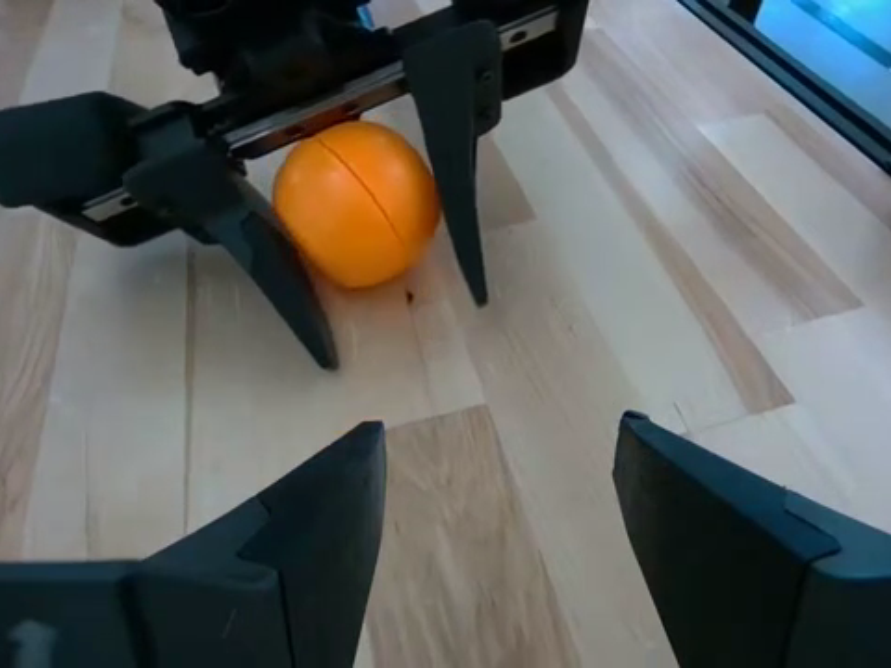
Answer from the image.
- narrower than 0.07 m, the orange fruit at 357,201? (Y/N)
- Y
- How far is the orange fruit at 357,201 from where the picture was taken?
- It's 17.9 cm away.
